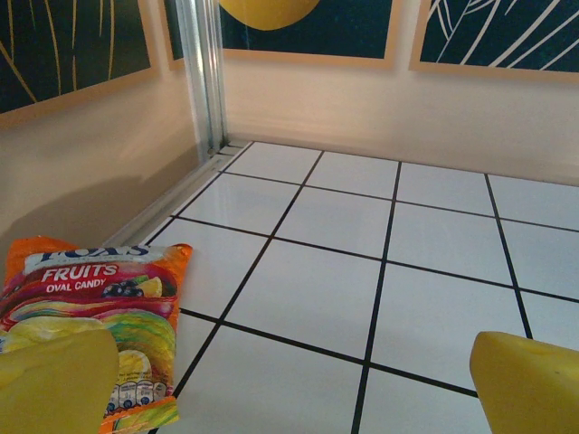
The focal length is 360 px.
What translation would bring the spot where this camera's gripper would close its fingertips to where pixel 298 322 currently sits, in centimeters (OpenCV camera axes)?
(0.6, 3.6, 14.9)

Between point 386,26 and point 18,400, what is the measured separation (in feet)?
1.516

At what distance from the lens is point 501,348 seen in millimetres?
83

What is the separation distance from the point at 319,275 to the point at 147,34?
0.330 m

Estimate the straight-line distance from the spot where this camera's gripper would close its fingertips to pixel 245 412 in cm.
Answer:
12.3

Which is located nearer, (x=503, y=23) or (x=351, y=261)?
(x=351, y=261)

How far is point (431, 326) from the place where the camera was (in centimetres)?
23.9

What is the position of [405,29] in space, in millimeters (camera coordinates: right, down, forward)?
(135, -218, 407)

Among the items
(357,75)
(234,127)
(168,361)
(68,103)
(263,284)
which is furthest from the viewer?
(234,127)

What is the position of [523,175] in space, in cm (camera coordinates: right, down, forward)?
(29.3, -5.4, 44.1)

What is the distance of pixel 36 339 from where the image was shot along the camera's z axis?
0.629 ft

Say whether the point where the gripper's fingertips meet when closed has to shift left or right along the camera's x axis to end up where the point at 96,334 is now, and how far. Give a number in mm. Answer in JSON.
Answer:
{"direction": "left", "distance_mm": 48}

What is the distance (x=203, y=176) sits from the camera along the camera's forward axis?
420 mm

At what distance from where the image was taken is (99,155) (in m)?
0.361

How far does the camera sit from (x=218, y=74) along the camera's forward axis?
0.497m

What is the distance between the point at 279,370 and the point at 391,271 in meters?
0.123

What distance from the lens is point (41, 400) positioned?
2.64 inches

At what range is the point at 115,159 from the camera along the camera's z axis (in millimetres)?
382

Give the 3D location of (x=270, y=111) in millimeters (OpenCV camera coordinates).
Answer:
(-24, -153, 508)

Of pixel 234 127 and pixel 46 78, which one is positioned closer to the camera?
pixel 46 78

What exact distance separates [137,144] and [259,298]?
25.9 cm

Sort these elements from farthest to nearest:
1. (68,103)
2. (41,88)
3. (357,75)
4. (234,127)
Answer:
(234,127), (357,75), (68,103), (41,88)

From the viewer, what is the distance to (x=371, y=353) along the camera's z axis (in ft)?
0.729

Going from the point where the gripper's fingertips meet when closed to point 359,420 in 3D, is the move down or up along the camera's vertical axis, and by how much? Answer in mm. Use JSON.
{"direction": "down", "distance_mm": 73}

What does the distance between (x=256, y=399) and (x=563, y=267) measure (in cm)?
26.5

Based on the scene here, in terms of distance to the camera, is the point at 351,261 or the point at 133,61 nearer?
the point at 351,261

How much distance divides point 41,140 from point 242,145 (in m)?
0.256
